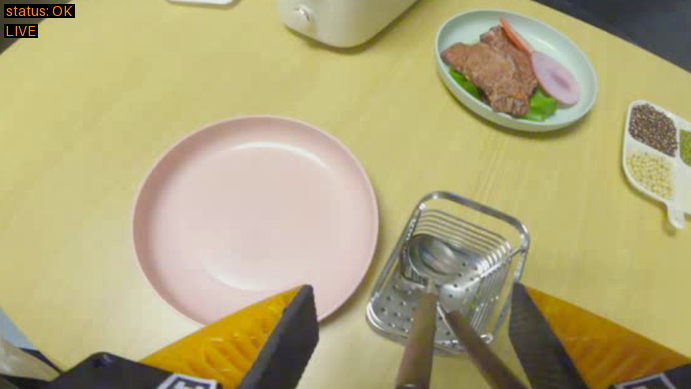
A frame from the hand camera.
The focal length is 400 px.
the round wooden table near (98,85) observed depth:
42 centimetres.
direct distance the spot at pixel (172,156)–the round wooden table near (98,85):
21 centimetres.
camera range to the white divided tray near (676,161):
34 centimetres.
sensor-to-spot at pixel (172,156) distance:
34 centimetres.
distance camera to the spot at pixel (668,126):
36 centimetres.
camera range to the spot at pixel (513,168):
37 centimetres.
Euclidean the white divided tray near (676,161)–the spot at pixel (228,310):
48 centimetres.
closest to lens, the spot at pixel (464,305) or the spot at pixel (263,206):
The spot at pixel (464,305).
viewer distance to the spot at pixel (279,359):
11 centimetres.
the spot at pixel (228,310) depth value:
30 centimetres.
